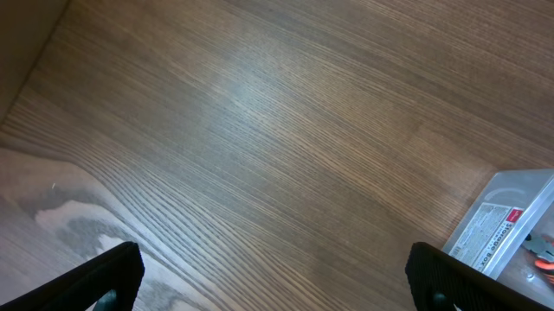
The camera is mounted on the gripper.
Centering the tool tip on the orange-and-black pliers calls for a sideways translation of twenty-seven centimetres right.
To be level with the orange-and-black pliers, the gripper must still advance fifteen centimetres.
